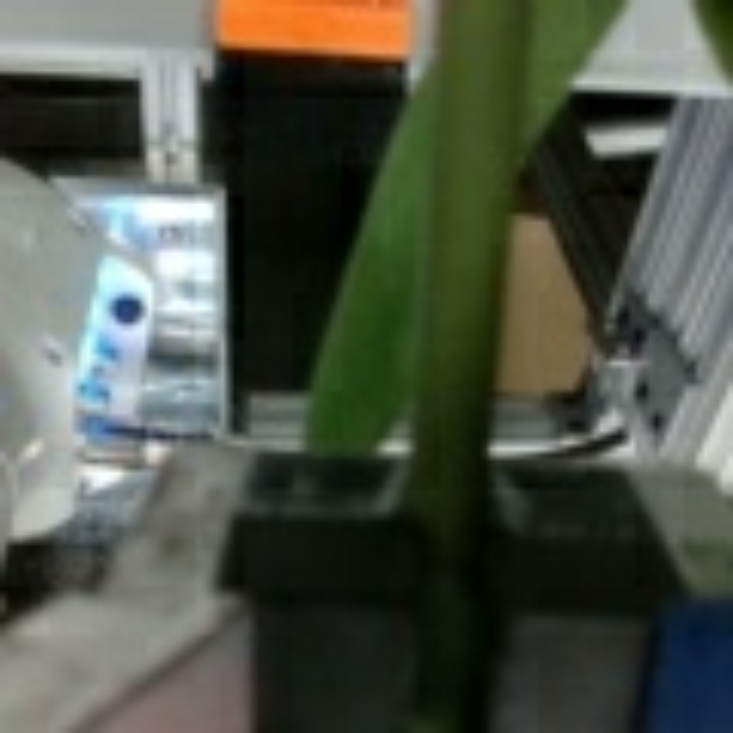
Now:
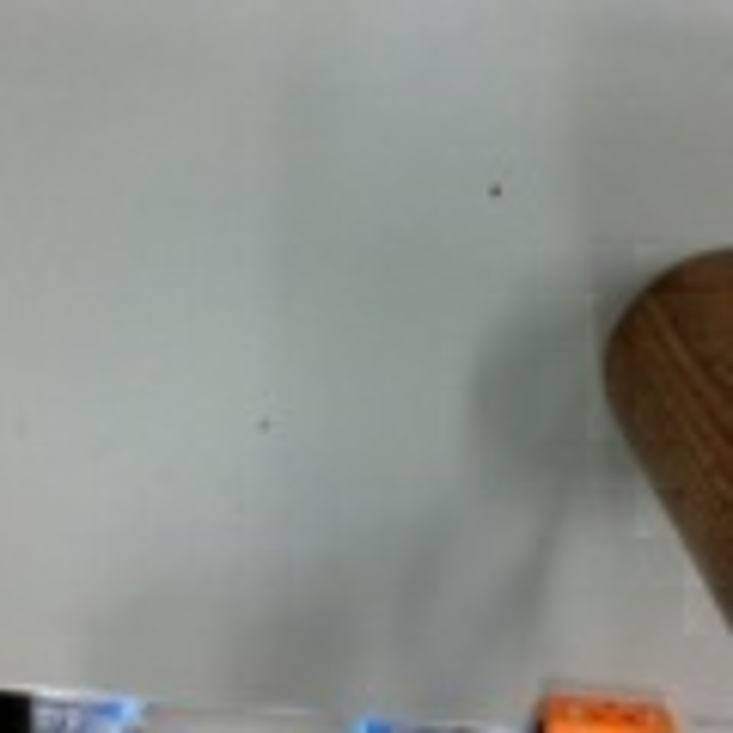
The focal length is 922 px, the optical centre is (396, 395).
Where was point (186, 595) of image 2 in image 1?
out of view
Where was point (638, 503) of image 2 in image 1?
out of view
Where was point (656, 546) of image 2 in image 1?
out of view
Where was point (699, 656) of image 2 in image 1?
out of view
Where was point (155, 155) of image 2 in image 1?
out of view
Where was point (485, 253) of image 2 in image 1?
out of view
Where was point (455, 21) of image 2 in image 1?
out of view
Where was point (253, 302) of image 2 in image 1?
out of view
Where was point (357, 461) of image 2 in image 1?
out of view
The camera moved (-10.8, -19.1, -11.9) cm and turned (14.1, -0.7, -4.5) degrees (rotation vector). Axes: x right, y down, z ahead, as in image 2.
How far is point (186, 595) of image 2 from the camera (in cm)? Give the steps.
Match in image 1: out of view, so can't triangulate
Depth by eye ≈ 38.4 cm
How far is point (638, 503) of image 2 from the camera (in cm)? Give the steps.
Match in image 1: out of view, so can't triangulate
Depth by eye ≈ 37.3 cm
